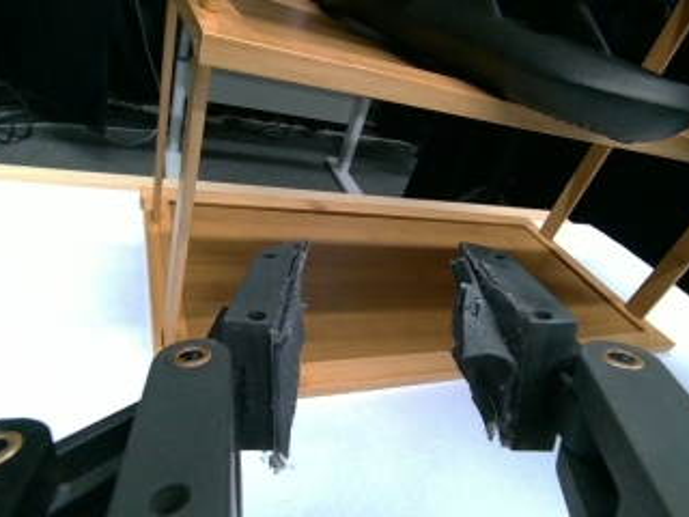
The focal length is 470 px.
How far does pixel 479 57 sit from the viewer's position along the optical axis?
0.634ft

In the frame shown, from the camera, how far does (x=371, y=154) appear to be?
2.557m

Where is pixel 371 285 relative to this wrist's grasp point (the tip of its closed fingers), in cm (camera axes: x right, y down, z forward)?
(1.4, 1.5, 27.7)

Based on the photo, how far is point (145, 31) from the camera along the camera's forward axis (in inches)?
70.42

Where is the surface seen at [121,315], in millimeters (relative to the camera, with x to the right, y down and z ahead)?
(-141, 36, 294)

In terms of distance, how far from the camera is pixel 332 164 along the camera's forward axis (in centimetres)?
219.6

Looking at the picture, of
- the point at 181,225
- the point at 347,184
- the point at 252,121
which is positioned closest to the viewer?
the point at 181,225

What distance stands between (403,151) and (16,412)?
8.819 feet

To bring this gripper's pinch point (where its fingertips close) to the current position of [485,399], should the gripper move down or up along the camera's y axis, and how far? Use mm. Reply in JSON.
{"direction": "down", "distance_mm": 19}

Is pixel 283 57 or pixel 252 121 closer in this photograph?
pixel 283 57

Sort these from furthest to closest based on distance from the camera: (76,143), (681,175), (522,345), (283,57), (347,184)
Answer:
(347,184) > (76,143) > (681,175) > (283,57) > (522,345)

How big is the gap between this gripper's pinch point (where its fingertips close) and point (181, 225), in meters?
0.142

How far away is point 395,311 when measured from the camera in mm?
373

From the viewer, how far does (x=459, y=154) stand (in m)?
1.741

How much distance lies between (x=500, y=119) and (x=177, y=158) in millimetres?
1758

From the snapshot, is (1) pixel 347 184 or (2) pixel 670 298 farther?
(1) pixel 347 184

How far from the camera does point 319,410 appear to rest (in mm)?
279

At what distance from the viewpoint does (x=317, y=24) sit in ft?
0.823

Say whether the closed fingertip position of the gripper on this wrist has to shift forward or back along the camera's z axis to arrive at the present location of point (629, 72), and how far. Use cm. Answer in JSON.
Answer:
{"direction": "forward", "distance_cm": 5.7}

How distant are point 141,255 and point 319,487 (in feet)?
0.703

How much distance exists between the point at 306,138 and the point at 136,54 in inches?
35.13

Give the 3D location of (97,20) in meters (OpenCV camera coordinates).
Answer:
(-0.753, -0.727, 1.410)

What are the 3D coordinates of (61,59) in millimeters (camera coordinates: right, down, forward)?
(-944, -664, 1537)

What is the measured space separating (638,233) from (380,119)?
66.56 inches

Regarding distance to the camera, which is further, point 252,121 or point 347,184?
point 252,121

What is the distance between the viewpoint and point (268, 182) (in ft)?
6.312

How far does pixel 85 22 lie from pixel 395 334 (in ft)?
5.200
